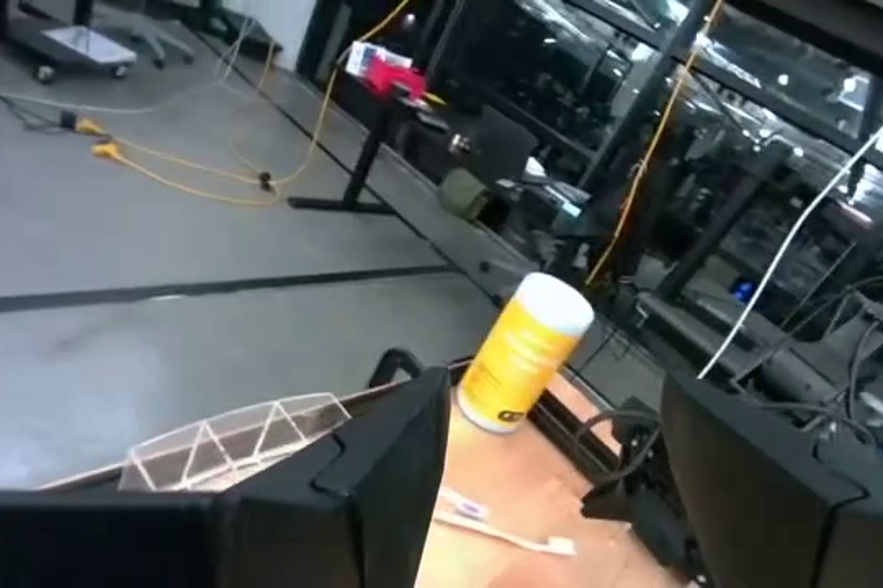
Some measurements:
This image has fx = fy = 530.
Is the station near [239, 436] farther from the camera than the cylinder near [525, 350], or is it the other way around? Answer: cylinder
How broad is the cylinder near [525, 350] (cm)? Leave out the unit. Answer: 10.4
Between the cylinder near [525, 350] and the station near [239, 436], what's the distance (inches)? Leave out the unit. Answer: 13.8
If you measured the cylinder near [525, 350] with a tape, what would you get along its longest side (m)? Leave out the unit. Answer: 0.232
